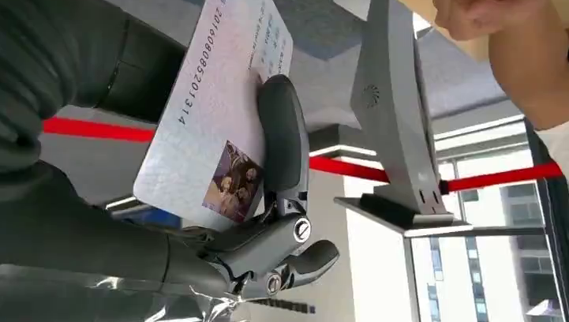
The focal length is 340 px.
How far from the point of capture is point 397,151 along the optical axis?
1264 millimetres

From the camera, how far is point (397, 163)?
49.65 inches

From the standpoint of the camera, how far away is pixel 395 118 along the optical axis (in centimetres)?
127.0

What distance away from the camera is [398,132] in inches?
49.57

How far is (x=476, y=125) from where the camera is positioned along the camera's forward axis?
3291mm

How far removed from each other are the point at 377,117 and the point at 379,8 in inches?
17.38

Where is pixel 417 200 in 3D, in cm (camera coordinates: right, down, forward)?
(46.3, 13.9, 119.2)

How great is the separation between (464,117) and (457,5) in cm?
349.2

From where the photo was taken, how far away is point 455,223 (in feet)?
4.239

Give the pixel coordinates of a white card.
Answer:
(212, 127)

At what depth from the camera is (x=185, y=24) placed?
1703 millimetres

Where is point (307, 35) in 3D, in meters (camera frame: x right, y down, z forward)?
(0.122, -0.681, 1.844)

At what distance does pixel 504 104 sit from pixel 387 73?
8.161 feet

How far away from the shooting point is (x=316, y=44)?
194.4 cm

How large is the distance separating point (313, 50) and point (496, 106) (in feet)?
7.151
